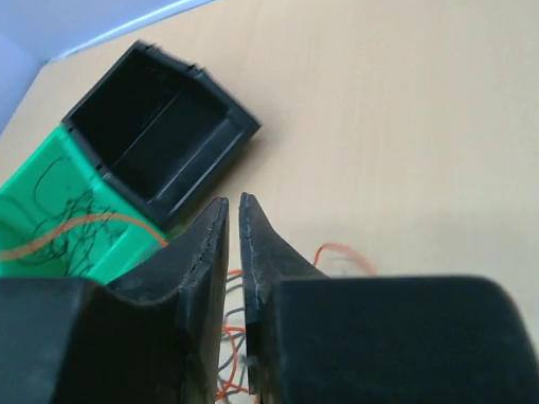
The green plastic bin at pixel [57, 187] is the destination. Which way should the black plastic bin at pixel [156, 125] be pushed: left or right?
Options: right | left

left

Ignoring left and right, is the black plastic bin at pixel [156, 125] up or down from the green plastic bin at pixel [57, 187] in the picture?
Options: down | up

up

